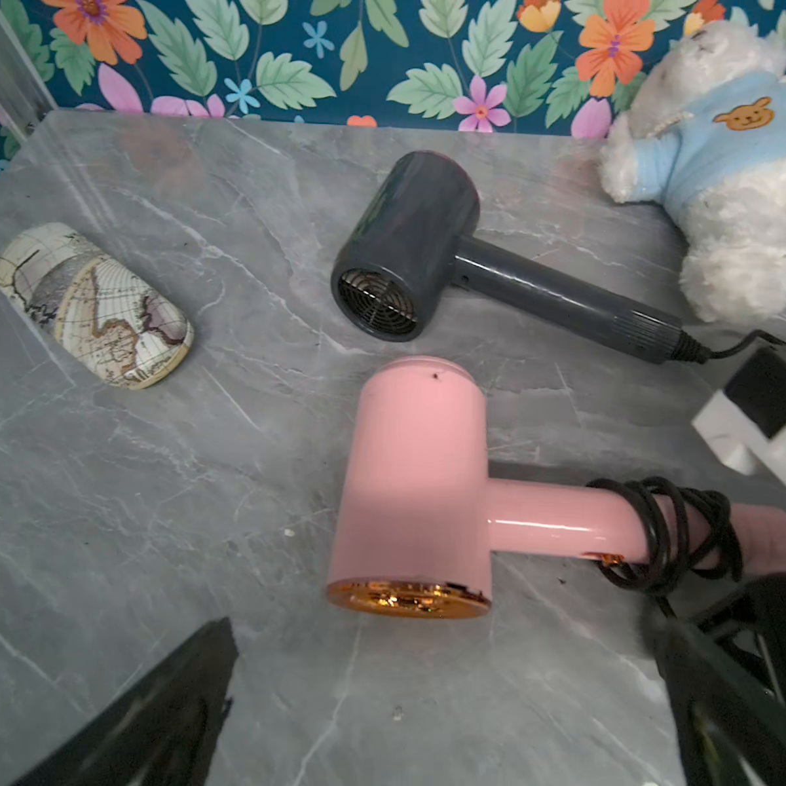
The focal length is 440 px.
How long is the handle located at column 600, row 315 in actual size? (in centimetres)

16

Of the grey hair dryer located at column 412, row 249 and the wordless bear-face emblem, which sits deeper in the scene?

wordless bear-face emblem

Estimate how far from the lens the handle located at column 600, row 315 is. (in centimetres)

31

